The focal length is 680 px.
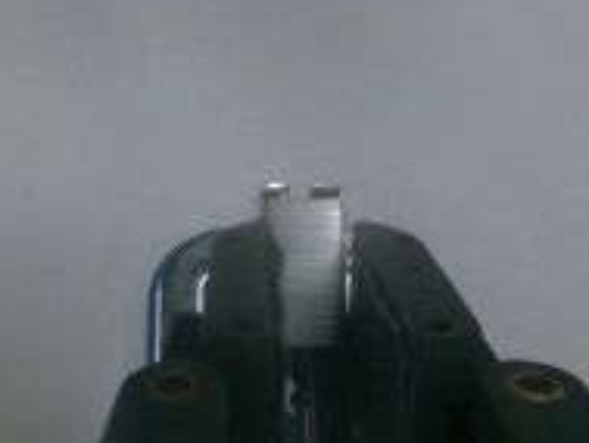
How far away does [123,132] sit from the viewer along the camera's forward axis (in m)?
0.17

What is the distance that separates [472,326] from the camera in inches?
3.00

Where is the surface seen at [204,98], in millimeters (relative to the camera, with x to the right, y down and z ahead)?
(-23, -31, 172)

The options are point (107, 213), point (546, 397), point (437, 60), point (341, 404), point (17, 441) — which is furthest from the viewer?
point (437, 60)

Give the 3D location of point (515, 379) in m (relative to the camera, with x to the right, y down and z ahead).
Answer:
(0.023, 0.016, 0.071)

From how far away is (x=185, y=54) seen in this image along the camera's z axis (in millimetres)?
177

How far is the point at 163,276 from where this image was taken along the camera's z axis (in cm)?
12.4

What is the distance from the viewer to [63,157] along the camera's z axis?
0.16 metres

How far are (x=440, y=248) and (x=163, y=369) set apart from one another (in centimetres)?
10.0

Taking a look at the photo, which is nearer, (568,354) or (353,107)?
(568,354)

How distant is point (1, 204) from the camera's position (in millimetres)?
153

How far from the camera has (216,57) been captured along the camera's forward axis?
0.584 ft

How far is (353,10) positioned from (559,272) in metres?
0.09

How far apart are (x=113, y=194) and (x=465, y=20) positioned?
0.11m

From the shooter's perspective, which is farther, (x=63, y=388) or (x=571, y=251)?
(x=571, y=251)

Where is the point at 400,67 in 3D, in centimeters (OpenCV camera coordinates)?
(2.8, -4.1, 18.1)

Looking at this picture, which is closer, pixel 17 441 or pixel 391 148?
pixel 17 441

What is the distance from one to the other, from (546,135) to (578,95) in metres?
0.02

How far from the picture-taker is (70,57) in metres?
0.17

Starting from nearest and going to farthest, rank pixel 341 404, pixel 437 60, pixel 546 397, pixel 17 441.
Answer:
pixel 546 397
pixel 341 404
pixel 17 441
pixel 437 60

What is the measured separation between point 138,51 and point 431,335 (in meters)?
0.13

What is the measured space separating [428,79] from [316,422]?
11.4 cm

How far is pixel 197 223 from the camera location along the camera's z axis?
15.6 cm
